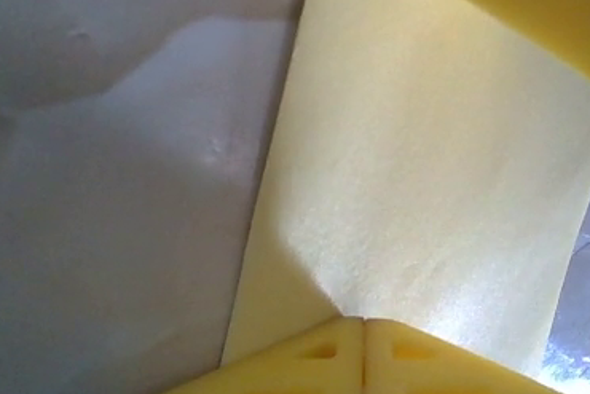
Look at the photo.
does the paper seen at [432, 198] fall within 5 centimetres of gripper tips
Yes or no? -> yes
